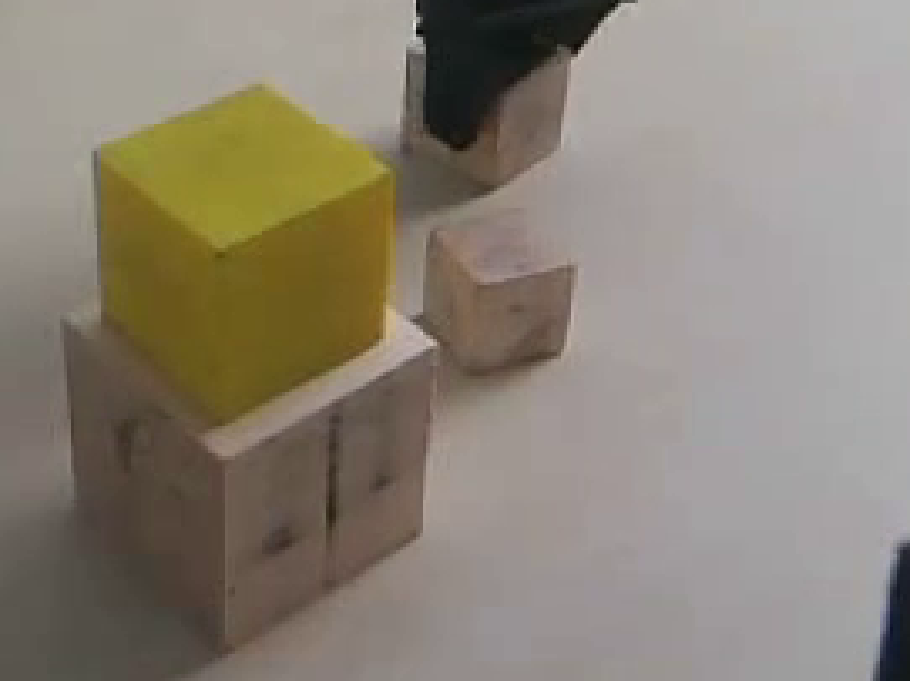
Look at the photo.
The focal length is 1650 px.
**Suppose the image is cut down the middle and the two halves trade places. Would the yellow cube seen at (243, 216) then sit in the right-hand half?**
yes

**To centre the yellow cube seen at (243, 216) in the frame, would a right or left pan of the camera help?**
left

